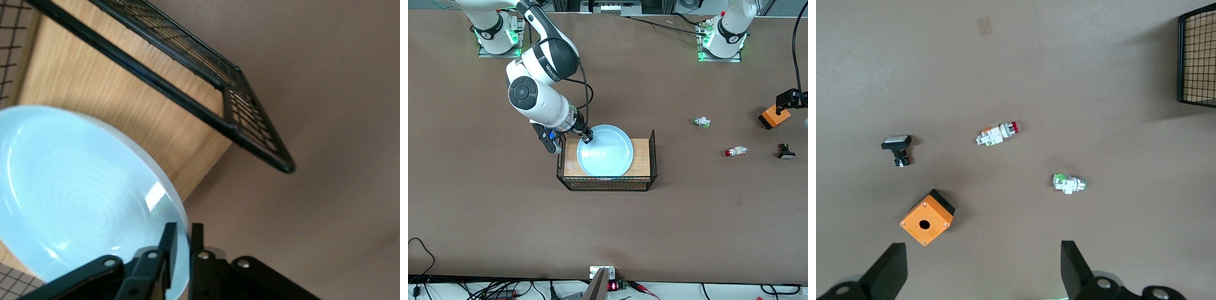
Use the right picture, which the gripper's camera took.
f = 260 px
<question>how far ahead along the gripper direction is the red button near (998, 132)
Measure in cm.</question>
<answer>34.3cm ahead.</answer>
<question>camera view, up or down, to get the fingers pointed at the red button near (998, 132)</question>
<answer>It has to go up to point at the red button near (998, 132).</answer>
<question>left or right of the gripper, the orange box near (927, 218)?</question>
<answer>Left.</answer>
<question>What advance is still needed to bring the fingertips level with the orange box near (927, 218), in cm?</question>
<answer>Approx. 35.0cm.</answer>
